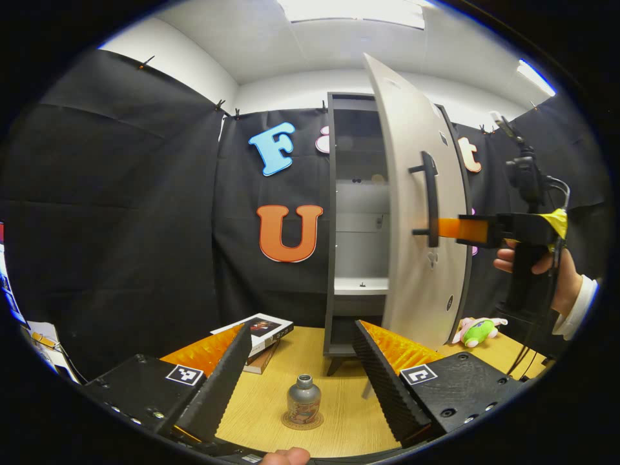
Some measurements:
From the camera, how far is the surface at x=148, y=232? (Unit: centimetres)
About 65.1 centimetres.
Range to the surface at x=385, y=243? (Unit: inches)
Depth: 28.1 inches.
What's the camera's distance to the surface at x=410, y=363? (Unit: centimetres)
The depth is 7.9 centimetres.
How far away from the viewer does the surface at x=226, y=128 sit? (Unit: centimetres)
It's about 102.5 centimetres away.
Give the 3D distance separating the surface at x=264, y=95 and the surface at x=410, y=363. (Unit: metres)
Around 2.111 metres.
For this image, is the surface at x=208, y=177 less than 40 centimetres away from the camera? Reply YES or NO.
NO
